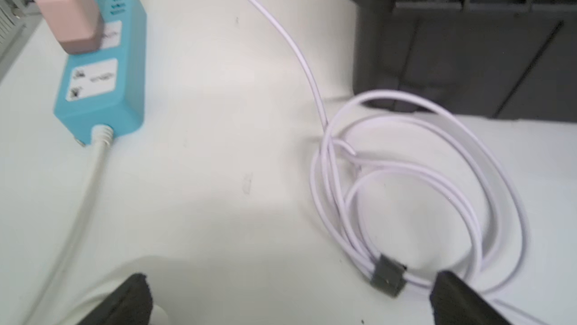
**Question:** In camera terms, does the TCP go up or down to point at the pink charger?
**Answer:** up

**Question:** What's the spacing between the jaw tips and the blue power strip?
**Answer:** 195 mm

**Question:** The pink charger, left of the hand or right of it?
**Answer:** left

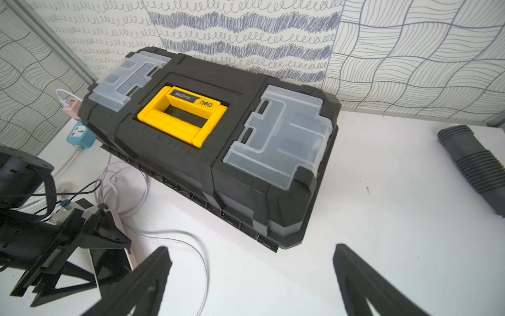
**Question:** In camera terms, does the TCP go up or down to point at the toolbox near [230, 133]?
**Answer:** up

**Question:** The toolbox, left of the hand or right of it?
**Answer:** left

